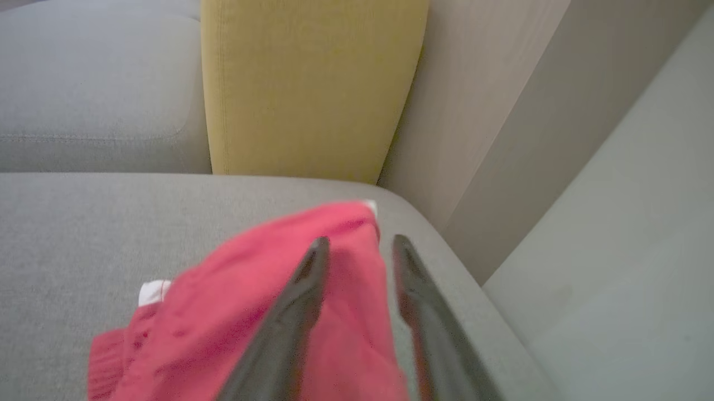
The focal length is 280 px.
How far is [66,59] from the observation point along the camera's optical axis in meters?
0.518

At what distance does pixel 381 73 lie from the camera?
396 millimetres

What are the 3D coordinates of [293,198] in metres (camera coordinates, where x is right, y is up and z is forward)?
(-0.082, 0.032, 0.354)

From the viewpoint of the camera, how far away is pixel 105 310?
18.0cm

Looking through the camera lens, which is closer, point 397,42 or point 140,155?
point 397,42

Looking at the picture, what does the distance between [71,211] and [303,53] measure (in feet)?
0.984

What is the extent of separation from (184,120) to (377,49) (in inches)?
14.88

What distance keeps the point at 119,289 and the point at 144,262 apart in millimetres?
30

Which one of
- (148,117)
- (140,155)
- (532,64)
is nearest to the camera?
(532,64)

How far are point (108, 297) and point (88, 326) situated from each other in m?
0.023

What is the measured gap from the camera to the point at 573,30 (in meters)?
0.267

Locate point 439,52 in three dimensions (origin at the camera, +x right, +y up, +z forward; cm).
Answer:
(11.9, 24.5, 39.0)

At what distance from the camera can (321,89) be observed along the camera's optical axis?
1.245ft

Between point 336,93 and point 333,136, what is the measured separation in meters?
0.065

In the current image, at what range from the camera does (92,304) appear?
0.180m

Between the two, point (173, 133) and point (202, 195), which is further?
point (173, 133)

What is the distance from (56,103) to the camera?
1.325 feet

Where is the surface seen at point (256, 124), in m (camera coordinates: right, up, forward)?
(-0.143, 0.140, 0.388)

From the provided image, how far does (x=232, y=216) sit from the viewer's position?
0.967ft

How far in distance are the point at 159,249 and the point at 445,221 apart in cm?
35.3

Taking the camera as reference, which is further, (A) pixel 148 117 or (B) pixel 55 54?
(B) pixel 55 54

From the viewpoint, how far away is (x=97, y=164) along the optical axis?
0.390 metres

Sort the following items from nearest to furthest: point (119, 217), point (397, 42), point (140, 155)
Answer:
1. point (119, 217)
2. point (397, 42)
3. point (140, 155)
